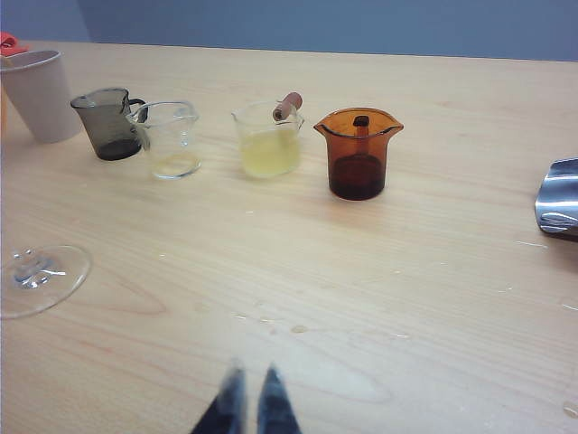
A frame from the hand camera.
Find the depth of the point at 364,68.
About 63.6 cm from the camera.
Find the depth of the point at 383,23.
About 65.5 cm from the camera.
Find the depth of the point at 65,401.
About 22.4 cm from the camera.
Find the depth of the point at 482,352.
About 22.9 cm from the camera.
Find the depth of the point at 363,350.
About 23.6 cm from the camera.
